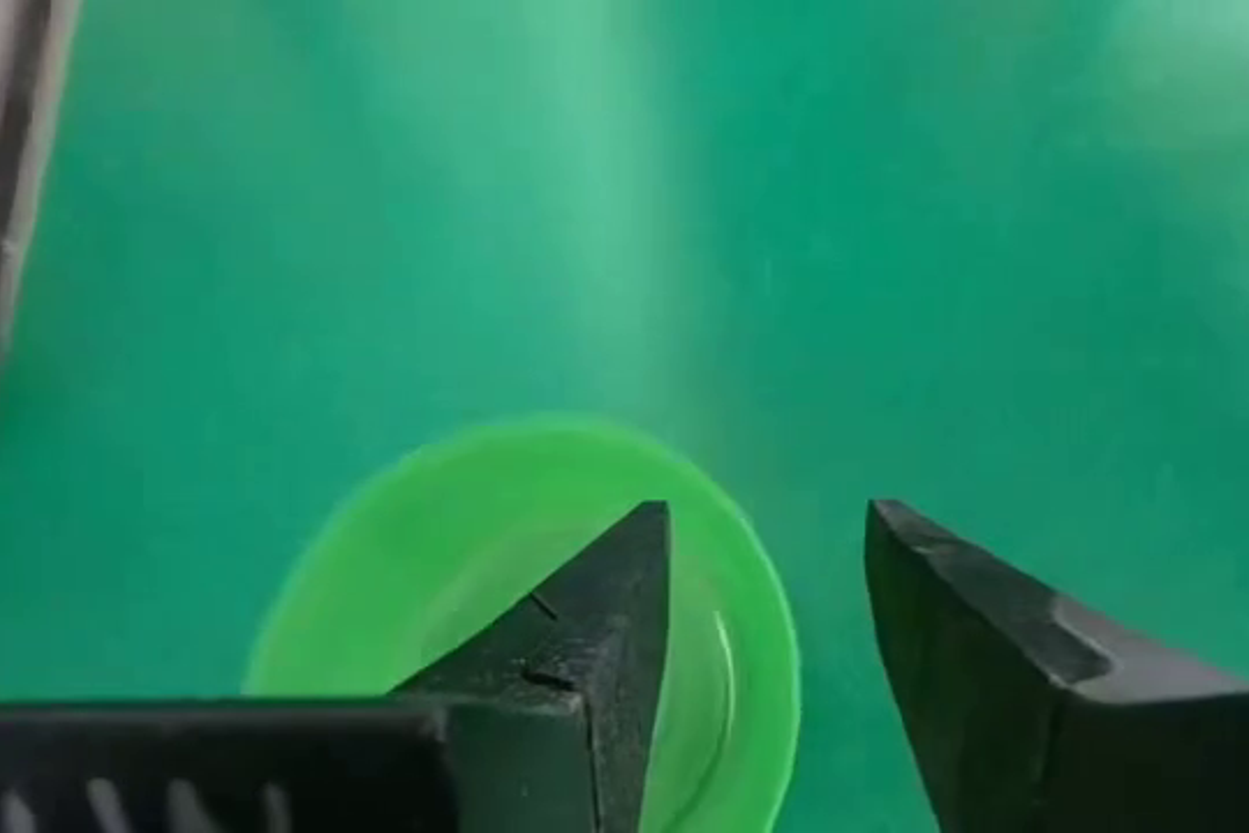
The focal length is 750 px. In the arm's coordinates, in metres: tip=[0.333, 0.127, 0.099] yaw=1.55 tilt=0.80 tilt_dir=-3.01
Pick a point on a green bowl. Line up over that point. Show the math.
Green bowl: pixel (468, 521)
Spot straight below the gripper: (807, 648)
Error right in the picture ≈ -0.090 m
Error up in the picture ≈ 0.030 m
Picture right, in the arm's axes = (cos(yaw), sin(yaw)) = (cos(1.55), sin(1.55)) = (0.021, 1.000)
Picture up, in the arm's axes = (-sin(yaw), cos(yaw)) = (-1.000, 0.021)
Move = error right × picture right + error up × picture up = -0.090 × (0.021, 1.000) + 0.030 × (-1.000, 0.021) = (-0.032, -0.089) m
Goal = tip + move = (0.333, 0.127) + (-0.032, -0.089) = (0.301, 0.038) m
Length of the move = √((-0.032)² + (-0.089)²) = 0.095 m
Lined up before the move (within 0.02 m)? 0.095 ≥ 0.02, so no
